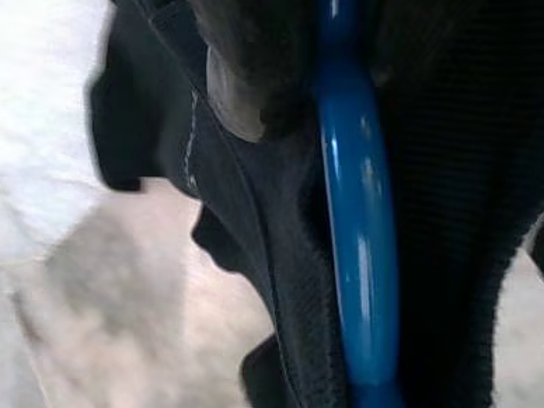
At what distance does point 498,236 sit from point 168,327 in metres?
0.645

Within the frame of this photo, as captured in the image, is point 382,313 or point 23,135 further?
point 23,135

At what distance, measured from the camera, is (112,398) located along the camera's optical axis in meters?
0.704

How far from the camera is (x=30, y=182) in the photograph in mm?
664

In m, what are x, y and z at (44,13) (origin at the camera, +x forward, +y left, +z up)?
(0.632, 0.258, 0.216)

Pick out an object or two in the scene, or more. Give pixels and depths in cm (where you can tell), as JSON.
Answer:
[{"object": "black garment", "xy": [536, 28], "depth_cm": 7.0}, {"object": "blue hanger", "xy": [358, 240]}]

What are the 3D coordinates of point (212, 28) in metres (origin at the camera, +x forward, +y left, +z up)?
(0.067, 0.007, 0.021)

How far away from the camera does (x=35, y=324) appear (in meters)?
0.693

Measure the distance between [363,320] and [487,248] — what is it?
0.021 meters

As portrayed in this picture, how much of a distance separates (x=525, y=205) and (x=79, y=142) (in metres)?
0.638

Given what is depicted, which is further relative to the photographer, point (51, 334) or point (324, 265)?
point (51, 334)

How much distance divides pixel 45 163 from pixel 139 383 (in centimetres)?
28.5

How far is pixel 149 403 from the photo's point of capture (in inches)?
27.67

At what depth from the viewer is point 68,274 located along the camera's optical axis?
2.236ft

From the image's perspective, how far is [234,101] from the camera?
79mm

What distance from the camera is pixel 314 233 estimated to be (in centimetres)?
8.2

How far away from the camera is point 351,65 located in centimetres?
7.0
